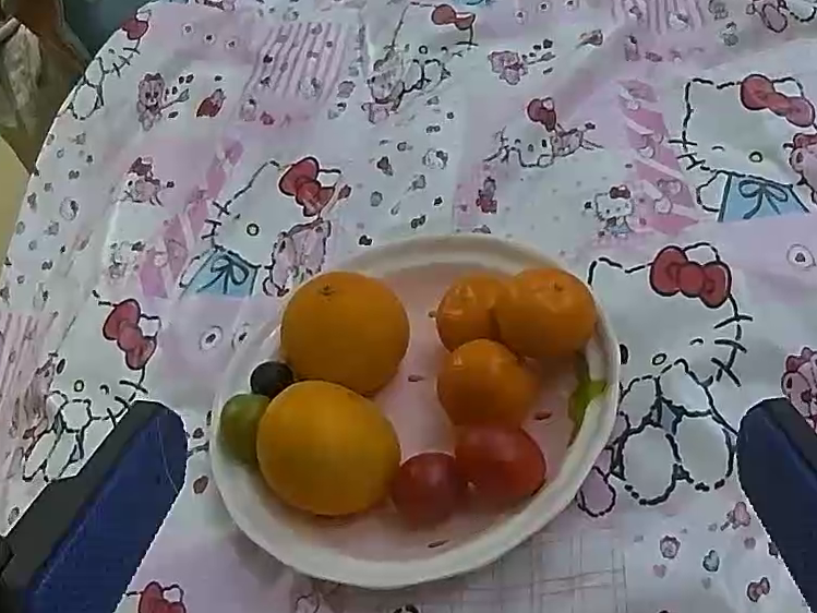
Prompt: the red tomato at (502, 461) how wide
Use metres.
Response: 0.04 m

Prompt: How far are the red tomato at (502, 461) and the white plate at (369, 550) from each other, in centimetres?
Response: Estimated: 7 cm.

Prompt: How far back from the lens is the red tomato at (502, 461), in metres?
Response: Estimated at 0.26 m.

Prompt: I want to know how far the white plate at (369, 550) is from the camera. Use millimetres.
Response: The camera is 256 mm from the white plate at (369, 550).

